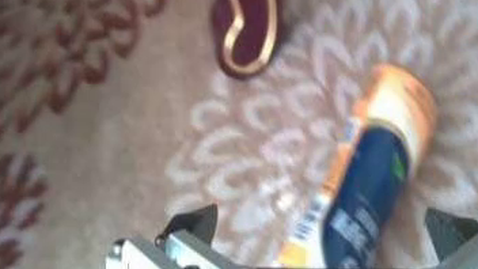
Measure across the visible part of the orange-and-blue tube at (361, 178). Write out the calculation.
Real size ≈ 5.5 cm
Edges: (331, 163), (398, 197)
Size in pixels = √((398 - 331)² + (197 - 163)²) = 75 px
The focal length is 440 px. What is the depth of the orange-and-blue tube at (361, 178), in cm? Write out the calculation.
Distance from the camera = focal length × real size / size in pixels = 440 × 5.5 / 75 = 32.3 cm
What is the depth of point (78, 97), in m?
0.61
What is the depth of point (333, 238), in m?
0.31
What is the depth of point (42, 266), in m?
0.47
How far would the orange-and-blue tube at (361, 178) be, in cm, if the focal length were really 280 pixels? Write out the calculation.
Distance from the camera = focal length × real size / size in pixels = 280 × 5.5 / 75 = 20.5 cm
